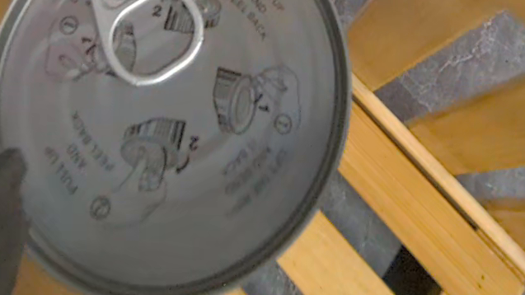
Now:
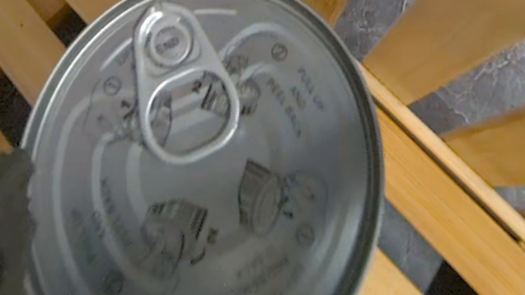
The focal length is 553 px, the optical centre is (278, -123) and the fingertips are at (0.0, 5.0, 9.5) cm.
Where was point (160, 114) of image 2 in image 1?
[123, 42]
